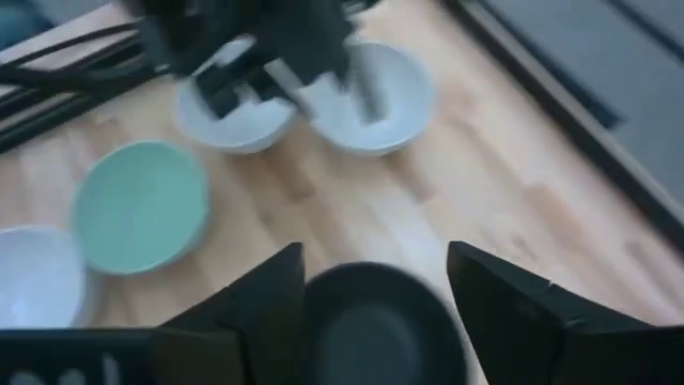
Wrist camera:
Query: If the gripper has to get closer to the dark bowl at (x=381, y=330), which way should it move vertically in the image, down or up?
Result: Down
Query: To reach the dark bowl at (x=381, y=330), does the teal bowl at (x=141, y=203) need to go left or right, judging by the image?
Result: Right
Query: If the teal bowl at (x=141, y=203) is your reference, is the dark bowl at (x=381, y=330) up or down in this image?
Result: Down
